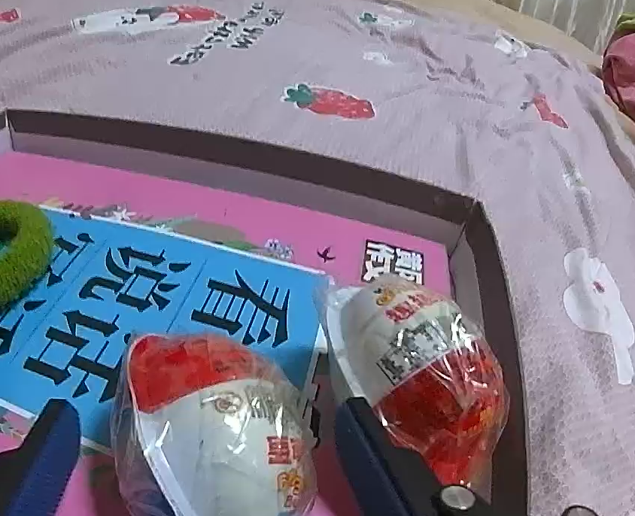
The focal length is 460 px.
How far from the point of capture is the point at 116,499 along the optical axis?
11.8cm

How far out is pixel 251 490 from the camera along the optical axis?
0.300 ft

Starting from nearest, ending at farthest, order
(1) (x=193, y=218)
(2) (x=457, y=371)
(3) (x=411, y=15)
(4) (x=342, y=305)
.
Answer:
(2) (x=457, y=371), (4) (x=342, y=305), (1) (x=193, y=218), (3) (x=411, y=15)

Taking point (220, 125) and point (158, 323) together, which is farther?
point (220, 125)

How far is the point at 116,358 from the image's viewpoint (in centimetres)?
15.8

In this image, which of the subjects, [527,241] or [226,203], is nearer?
[226,203]

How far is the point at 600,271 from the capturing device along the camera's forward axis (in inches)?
10.95

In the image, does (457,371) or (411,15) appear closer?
(457,371)

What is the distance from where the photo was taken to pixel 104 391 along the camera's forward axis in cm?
14.6

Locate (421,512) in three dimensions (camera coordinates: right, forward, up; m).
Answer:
(0.021, 0.074, -0.045)

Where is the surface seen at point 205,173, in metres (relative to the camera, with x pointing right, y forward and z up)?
(-0.062, 0.254, 0.048)

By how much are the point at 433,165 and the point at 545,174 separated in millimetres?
114

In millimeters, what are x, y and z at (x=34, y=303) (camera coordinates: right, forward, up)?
(-118, 168, -19)

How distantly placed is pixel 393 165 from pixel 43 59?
13.22 inches

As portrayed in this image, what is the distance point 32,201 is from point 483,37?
70.9 cm

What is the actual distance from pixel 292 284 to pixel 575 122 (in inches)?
18.18

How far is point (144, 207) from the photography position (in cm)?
23.3

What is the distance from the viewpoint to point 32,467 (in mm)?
71

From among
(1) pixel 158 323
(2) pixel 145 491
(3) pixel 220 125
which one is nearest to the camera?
(2) pixel 145 491

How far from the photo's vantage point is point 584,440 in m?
0.172

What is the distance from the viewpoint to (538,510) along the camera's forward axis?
0.143 meters

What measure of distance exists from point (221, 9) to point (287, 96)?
0.265 m

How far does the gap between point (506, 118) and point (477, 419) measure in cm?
39.6
